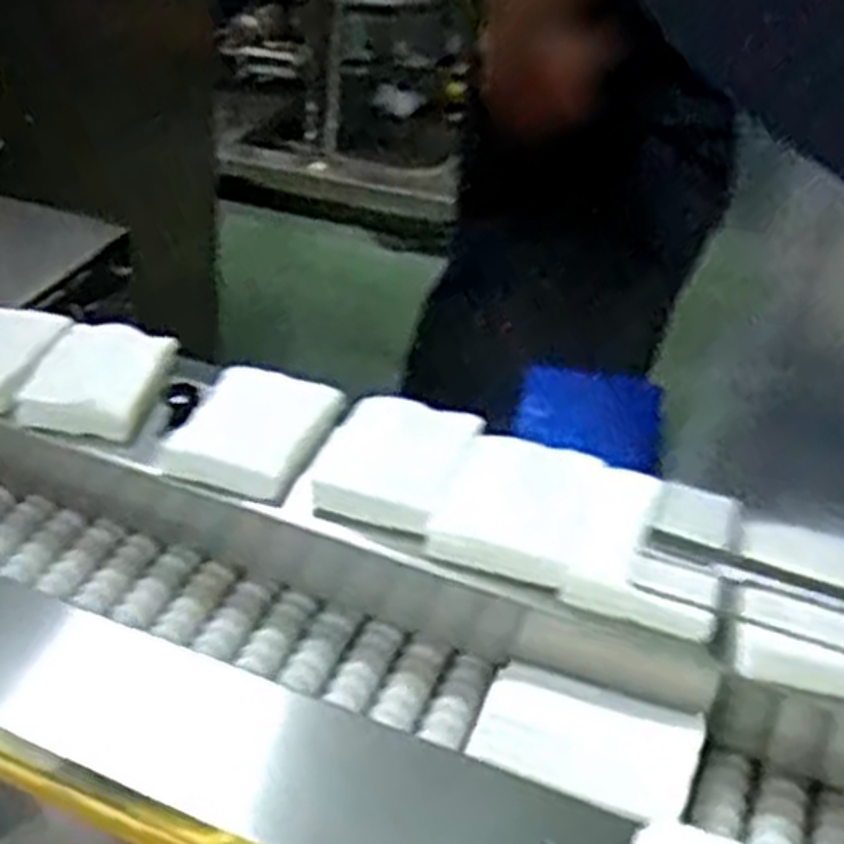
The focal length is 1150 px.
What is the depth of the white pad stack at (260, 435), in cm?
67.9
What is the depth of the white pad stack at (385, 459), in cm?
65.8
